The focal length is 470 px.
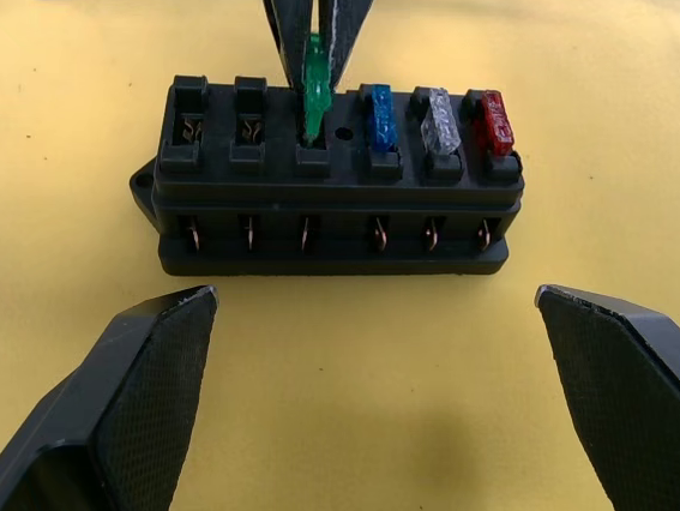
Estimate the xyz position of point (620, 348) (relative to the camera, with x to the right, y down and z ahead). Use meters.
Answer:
(0.043, 0.014, 0.072)

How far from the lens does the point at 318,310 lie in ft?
0.41

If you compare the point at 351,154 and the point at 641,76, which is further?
the point at 641,76

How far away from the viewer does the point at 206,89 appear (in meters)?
0.12

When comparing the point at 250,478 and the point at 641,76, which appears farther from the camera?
the point at 641,76

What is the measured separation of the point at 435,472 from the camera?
10.5 centimetres

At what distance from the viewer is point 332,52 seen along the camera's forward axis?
0.323ft

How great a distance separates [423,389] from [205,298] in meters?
0.06

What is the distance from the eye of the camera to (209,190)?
10.8 centimetres

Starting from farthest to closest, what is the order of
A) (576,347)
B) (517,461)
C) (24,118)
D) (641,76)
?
(641,76), (24,118), (517,461), (576,347)

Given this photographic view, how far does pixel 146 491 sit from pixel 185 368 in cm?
2.1

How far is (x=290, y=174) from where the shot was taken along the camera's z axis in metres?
0.11

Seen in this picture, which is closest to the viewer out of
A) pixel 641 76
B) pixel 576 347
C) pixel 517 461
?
pixel 576 347

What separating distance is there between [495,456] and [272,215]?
3.01 inches

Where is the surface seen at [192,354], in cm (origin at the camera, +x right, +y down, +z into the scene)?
(-2.7, 1.8, 8.6)

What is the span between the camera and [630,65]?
201 millimetres

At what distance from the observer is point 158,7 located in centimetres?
18.4

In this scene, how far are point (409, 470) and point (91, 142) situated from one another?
13.1 cm

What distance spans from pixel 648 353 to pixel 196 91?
10.8cm

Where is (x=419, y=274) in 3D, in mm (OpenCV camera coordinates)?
(22, 5, 130)

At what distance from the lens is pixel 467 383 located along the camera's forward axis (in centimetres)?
11.7

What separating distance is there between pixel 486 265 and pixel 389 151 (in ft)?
0.14

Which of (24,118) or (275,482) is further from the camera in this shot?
(24,118)
